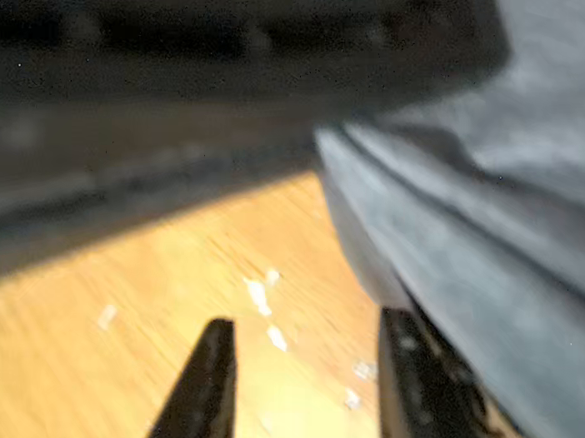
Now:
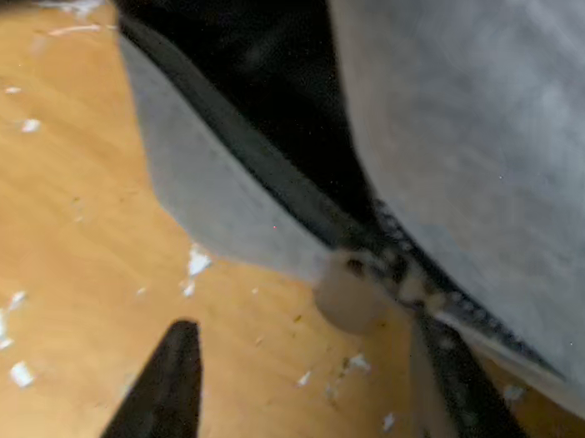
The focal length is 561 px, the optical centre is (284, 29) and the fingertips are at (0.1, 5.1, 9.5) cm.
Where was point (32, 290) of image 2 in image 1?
[284, 272]
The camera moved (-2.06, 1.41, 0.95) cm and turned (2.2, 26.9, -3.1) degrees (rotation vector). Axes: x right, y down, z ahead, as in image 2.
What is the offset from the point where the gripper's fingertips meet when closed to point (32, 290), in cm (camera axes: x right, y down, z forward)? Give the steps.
In image 1: (284, 272)
Lens distortion: small
Corrected for the turn = (284, 272) rotated by (-2.2, -26.9, 3.1) degrees = (-20, 324)
Disparity in x = -20 - 32 = -52 px
Pixels from centre = -20 - 284 = -304 px
Depth = (focal length × move right - pixels from centre × move ahead) / disparity = (561 × (-2.06) - (-304) × 0.95) / (-52) = (-1155.66 - (-288.8)) / (-52) = -866.86 / (-52) = 16.7 cm
Right of the camera ≈ -7.6 cm
Down from the camera ≈ 7.3 cm
Offset = (right, down, depth) - fingertips = (-7.6, 7.3, 16.7) - (0.1, 5.1, 9.5) = (-7.7, 2.2, 7.2) cm
Between the fingers? no
